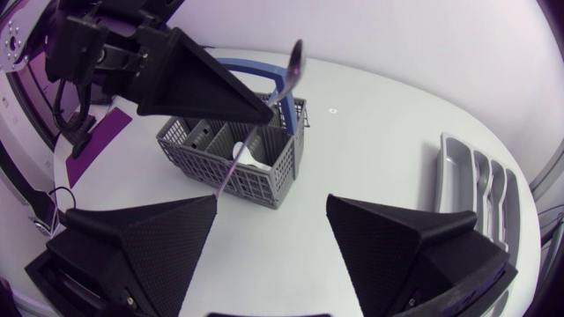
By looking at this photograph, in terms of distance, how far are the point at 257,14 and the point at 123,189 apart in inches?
29.24

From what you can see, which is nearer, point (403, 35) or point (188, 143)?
point (188, 143)

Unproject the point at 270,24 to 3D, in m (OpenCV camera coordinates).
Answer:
(-0.012, -0.476, 0.664)

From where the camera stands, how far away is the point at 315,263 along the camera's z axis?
25.4 cm

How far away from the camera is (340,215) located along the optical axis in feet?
0.293

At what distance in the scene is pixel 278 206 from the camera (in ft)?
1.034

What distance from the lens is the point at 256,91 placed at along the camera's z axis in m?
0.561

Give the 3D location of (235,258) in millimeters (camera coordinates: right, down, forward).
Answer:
(-59, 170, 272)

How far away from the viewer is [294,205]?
322 mm

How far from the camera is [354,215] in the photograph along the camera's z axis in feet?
0.249

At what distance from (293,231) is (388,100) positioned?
0.427m

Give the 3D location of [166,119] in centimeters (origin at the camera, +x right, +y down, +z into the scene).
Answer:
(-32.2, -8.7, 53.4)

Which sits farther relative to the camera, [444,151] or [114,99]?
[114,99]

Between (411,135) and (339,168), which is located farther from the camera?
(411,135)

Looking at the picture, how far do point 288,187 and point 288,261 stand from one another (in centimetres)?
12.3

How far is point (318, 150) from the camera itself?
1.293ft

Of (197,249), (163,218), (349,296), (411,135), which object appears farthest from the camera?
(411,135)

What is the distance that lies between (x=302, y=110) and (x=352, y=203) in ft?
0.772

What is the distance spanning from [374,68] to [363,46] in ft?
0.281

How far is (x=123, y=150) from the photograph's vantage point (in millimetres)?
471

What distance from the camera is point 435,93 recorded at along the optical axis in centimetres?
49.2

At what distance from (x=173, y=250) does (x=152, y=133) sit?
21.48 inches

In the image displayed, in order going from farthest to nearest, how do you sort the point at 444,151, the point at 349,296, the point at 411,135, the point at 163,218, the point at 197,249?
1. the point at 411,135
2. the point at 444,151
3. the point at 349,296
4. the point at 197,249
5. the point at 163,218
